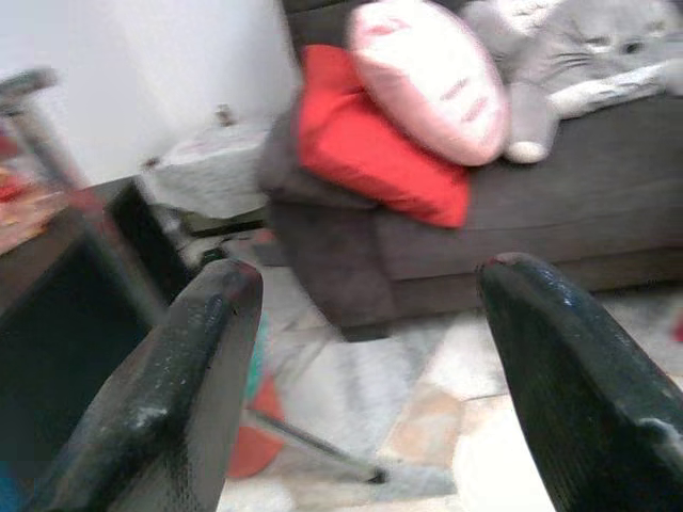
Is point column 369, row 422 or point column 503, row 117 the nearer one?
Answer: point column 503, row 117
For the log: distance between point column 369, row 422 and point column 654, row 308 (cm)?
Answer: 69.0 cm
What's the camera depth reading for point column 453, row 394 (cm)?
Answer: 94.9 cm
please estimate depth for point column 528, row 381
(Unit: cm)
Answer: 7.9 cm
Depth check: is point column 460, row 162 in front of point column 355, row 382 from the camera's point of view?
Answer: yes
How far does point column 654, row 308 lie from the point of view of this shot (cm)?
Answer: 97.5 cm
